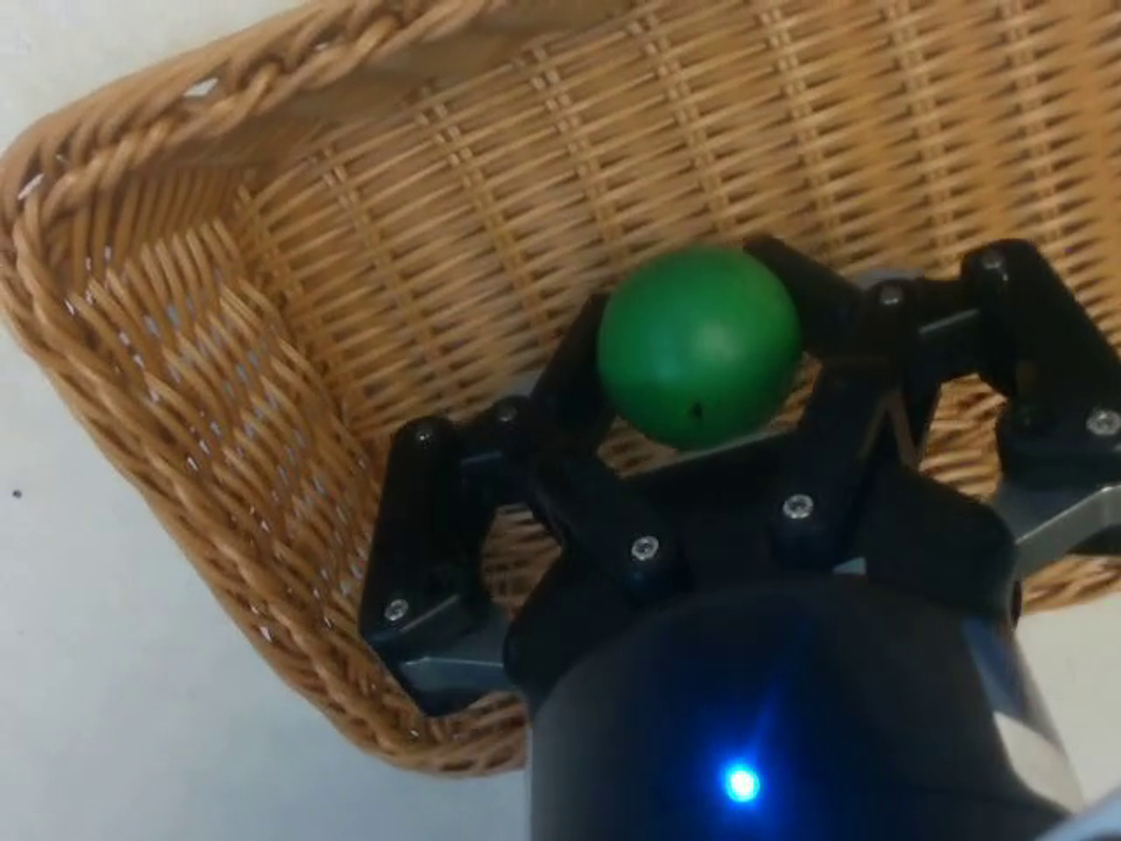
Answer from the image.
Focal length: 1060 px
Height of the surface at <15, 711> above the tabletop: 0.0 inches
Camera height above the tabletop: 10.4 inches
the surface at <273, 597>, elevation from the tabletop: 2.5 inches
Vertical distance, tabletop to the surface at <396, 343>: 0.7 inches
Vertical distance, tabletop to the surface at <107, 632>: 0.0 inches
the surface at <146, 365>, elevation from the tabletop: 2.2 inches
